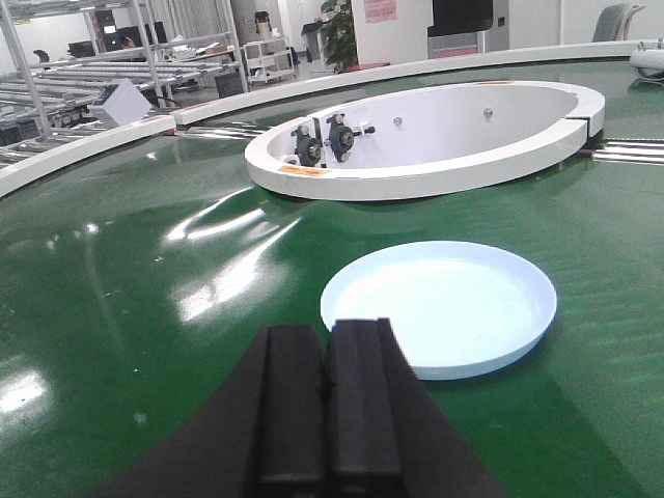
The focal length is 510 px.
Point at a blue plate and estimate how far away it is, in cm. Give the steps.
Pixel: (439, 304)
Edge pixels: (321, 310), (556, 310)
Size in the image = 556 - 321 = 235 px
Real size ≈ 17.9 cm
Distance from the camera = focal length × real size / size in the image = 510 × 17.9 / 235 = 38.8 cm
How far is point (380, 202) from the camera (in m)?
0.665
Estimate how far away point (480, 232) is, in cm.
54.1
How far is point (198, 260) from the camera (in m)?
0.590
